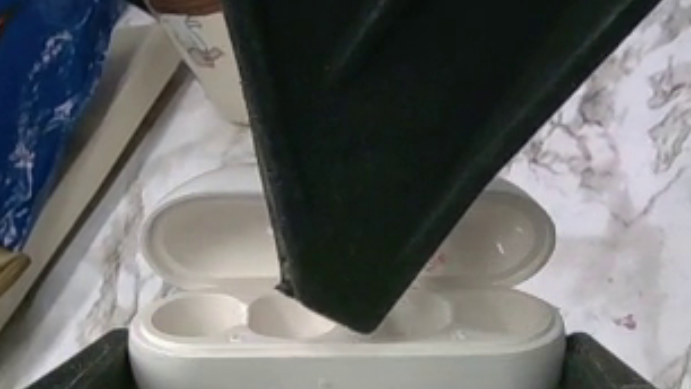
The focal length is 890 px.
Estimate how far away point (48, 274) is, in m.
0.505
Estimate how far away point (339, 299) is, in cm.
12.1
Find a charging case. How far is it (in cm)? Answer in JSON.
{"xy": [260, 387], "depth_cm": 12.8}
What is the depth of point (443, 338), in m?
0.131
